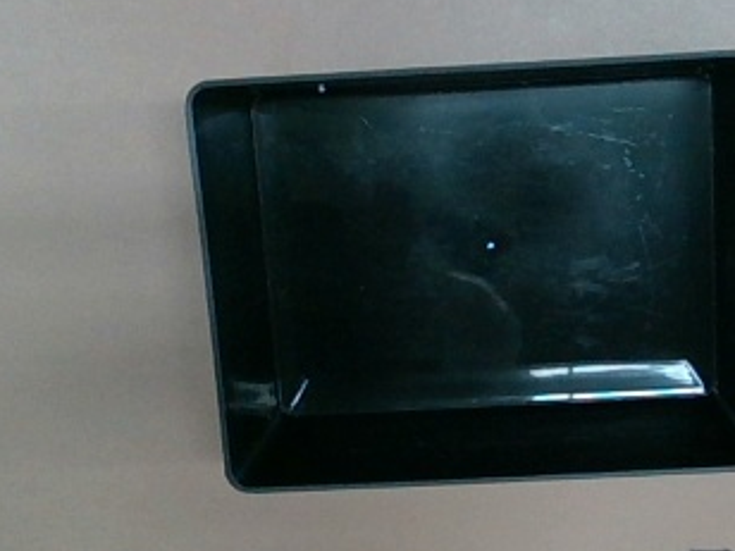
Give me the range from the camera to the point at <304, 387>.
Around 64.5 centimeters

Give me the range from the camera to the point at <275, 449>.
Around 58.7 centimeters

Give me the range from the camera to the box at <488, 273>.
Around 61.2 centimeters

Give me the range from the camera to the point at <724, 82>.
Around 53.9 centimeters

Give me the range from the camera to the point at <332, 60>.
Around 60.1 centimeters

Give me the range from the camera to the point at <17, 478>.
Around 69.6 centimeters

